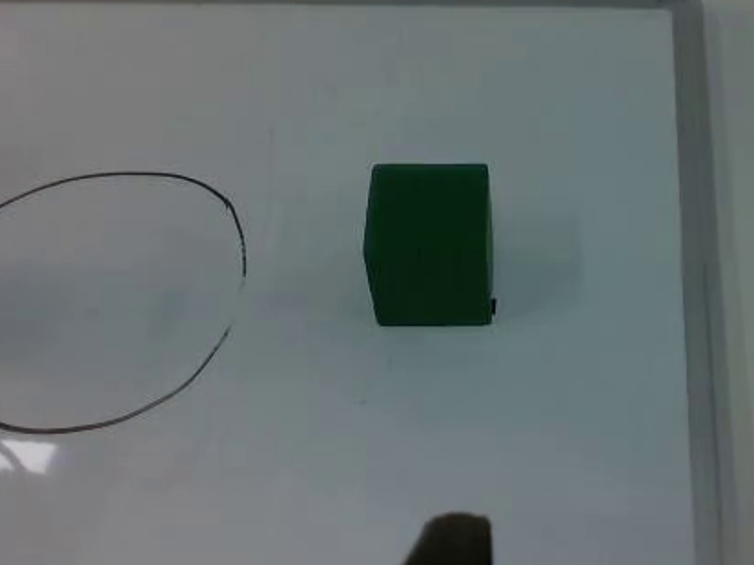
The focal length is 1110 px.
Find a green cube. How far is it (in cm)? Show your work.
Position in the image: (428, 241)
Edges: (428, 164), (428, 325)
Size in the image = 325 - 164 = 161 px
Real size ~ 6.7 cm
Distance from the camera = focal length * real size / size in the image = 1110 * 6.7 / 161 = 46.2 cm
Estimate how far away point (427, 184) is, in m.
0.449
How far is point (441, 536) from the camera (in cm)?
11.1
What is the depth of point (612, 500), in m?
0.415
